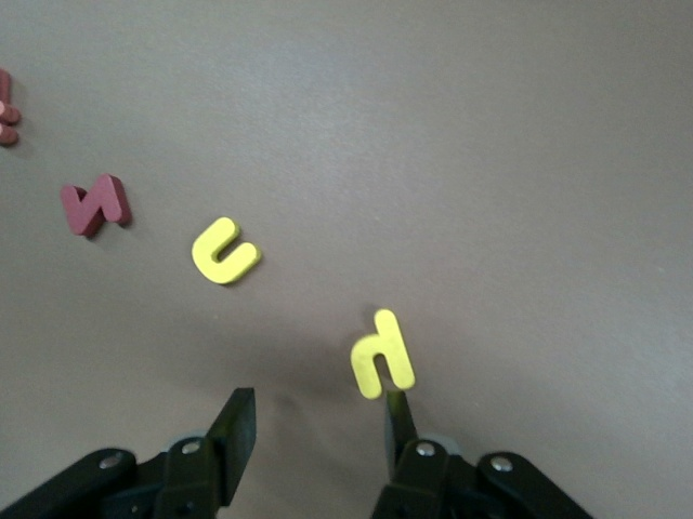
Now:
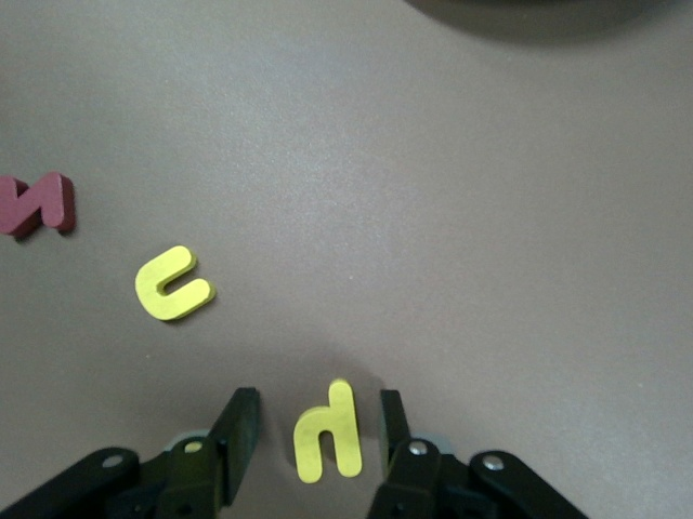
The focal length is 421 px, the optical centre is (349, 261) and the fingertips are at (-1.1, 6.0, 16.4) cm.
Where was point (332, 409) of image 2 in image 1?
[381, 335]
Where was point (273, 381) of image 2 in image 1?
[325, 320]
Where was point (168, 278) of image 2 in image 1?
[219, 247]
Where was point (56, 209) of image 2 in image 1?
[114, 205]
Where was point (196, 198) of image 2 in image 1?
[227, 173]
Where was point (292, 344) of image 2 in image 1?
[336, 286]
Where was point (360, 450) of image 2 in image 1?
[411, 366]
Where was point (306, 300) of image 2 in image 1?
[341, 245]
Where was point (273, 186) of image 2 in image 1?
[292, 149]
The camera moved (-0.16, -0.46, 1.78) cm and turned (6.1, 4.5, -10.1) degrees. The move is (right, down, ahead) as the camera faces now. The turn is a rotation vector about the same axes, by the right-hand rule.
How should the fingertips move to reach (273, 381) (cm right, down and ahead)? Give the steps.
Same point in image 1: (325, 320)
Lens distortion: small
Without the rotation = (325, 320) rotated by (-6.1, -4.5, 10.1) degrees = (277, 359)
Disparity in y = 359 - 381 = -22 px
Pixels from centre = 359 - 261 = 98 px
Depth = (focal length × move down - pixels from centre × move ahead) / disparity = (421 × (-0.46) - 98 × 1.78) / (-22) = (-193.66 - 174.44) / (-22) = -368.1 / (-22) = 16.7 cm
Right of the camera = (x - centre x) × depth / focal length = (273 - 349) × 16.7 / 421 = -3.0 cm
Down from the camera = (y - centre y) × depth / focal length = (381 - 261) × 16.7 / 421 = 4.8 cm
Offset = (right, down, depth) - fingertips = (-3.0, 4.8, 16.7) - (-1.1, 6.0, 16.4) = (-1.9, -1.2, 0.3) cm
Between the fingers? maybe
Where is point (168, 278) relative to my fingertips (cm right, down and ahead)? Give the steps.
Same point in image 1: (219, 247)
Lens distortion: small
Without the rotation = (219, 247) rotated by (-6.1, -4.5, 10.1) degrees = (183, 266)
Disparity in x = 183 - 168 = 15 px
Pixels from centre = 183 - 349 = -166 px
Depth = (focal length × move right - pixels from centre × move ahead) / disparity = (421 × (-0.16) - (-166) × 1.78) / 15 = (-67.36 - (-295.48)) / 15 = 228.12 / 15 = 15.2 cm
Right of the camera = (x - centre x) × depth / focal length = (168 - 349) × 15.2 / 421 = -6.5 cm
Down from the camera = (y - centre y) × depth / focal length = (278 - 261) × 15.2 / 421 = 0.6 cm
Offset = (right, down, depth) - fingertips = (-6.5, 0.6, 15.2) - (-1.1, 6.0, 16.4) = (-5.4, -5.4, -1.2) cm
Between the fingers? no
